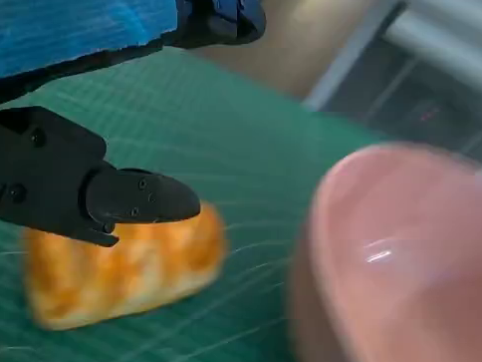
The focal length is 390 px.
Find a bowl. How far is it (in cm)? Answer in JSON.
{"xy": [407, 274], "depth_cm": 28.2}
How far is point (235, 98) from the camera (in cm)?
39.6
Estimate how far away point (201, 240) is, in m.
0.23
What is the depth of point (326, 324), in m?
0.16
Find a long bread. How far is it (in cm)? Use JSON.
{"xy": [120, 268], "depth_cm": 19.9}
